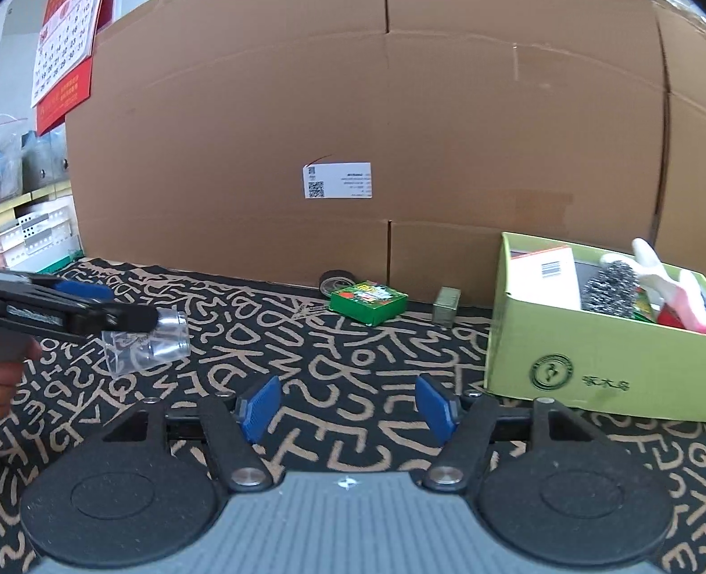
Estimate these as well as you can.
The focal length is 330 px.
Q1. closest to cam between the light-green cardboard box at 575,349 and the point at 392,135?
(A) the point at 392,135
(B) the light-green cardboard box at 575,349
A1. B

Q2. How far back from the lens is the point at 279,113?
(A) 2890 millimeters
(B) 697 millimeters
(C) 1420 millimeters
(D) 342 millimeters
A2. D

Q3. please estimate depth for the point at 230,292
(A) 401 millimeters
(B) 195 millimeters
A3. A

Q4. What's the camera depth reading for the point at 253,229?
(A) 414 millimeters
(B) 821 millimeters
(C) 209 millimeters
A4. A

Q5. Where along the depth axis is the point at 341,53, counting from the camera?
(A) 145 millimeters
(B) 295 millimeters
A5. B

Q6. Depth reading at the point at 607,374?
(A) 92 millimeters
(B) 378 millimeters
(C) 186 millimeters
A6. C

